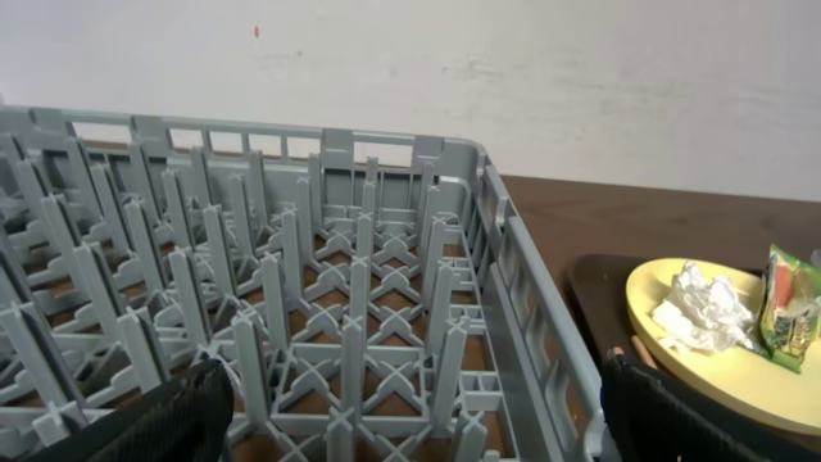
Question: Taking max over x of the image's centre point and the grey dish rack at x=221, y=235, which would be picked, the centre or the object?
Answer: the centre

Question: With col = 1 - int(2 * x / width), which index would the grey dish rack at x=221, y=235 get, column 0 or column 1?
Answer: column 1

